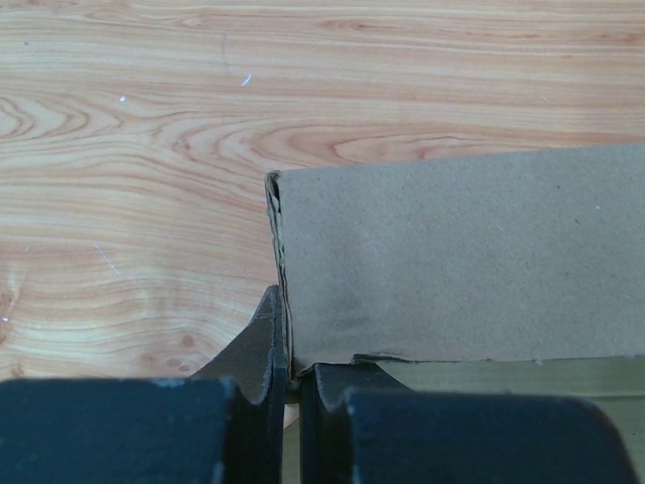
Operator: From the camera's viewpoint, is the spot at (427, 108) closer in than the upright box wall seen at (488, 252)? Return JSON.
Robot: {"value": false}
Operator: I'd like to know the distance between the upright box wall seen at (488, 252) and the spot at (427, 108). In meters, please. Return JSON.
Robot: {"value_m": 0.132}
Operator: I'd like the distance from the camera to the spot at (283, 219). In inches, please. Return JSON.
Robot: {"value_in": 3.9}
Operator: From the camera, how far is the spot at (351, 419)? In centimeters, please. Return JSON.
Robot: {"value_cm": 3.2}
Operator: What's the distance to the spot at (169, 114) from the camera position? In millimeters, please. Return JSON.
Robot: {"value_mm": 213}
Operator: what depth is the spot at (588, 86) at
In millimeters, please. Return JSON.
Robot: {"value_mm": 209}
